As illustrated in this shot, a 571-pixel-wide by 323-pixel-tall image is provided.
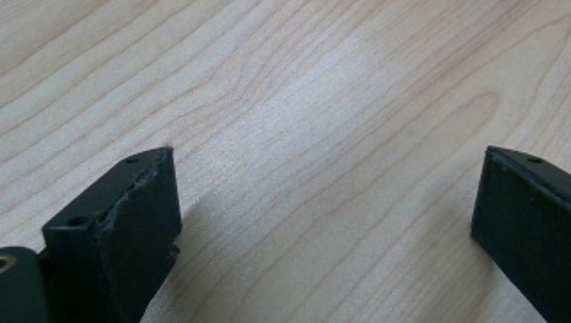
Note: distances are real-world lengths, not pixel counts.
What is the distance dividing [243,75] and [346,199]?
2.05 inches

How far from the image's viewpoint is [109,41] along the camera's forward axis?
133 mm

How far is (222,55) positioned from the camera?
0.13 meters

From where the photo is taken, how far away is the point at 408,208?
10.2 centimetres

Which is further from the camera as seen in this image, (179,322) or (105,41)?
(105,41)

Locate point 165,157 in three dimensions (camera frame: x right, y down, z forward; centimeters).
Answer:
(-2.6, -0.1, 8.5)

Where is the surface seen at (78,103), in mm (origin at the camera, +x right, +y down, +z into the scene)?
(-63, -18, 121)

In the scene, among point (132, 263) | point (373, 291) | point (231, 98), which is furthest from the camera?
point (231, 98)

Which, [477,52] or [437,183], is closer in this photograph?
[437,183]

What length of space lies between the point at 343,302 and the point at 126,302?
0.161 feet

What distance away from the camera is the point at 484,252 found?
9.6cm

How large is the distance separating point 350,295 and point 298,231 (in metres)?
0.02

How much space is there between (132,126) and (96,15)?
0.05 m

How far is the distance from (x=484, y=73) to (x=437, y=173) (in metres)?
0.04

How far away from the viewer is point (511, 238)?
7.7 cm

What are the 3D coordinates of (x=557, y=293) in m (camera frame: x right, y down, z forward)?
(0.048, 0.023, 0.065)

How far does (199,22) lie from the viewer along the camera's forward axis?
0.445ft

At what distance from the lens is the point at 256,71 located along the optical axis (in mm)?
125

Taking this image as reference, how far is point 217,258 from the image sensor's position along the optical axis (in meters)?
0.10

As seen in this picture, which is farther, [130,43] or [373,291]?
[130,43]

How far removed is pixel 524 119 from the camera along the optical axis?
114 millimetres

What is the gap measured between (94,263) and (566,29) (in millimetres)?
157

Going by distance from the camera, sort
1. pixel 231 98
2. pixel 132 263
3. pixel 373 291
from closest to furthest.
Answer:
pixel 132 263, pixel 373 291, pixel 231 98
